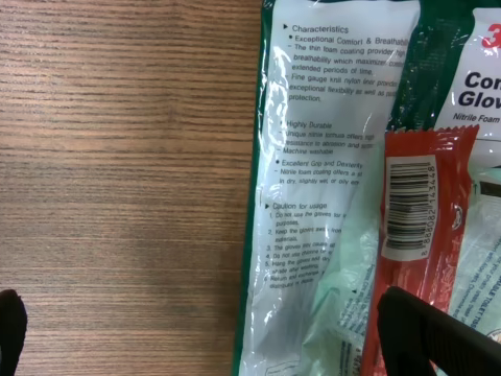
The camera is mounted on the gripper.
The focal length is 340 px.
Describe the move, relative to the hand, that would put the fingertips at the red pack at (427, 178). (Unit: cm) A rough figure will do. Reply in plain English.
Getting the fingertips onto the red pack at (427, 178) requires moving 7 centimetres to the right, 3 centimetres up and 2 centimetres forward.
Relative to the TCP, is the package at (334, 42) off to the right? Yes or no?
Yes
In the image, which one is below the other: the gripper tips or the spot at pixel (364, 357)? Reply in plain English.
The spot at pixel (364, 357) appears below the gripper tips in the image.
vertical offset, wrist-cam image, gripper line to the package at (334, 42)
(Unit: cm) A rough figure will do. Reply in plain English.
The up/down move of the end effector in its own frame that lines it up with the package at (334, 42) is 7 centimetres up.
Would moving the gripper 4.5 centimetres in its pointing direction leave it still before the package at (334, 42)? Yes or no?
Yes
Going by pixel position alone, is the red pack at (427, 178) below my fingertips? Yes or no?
No.
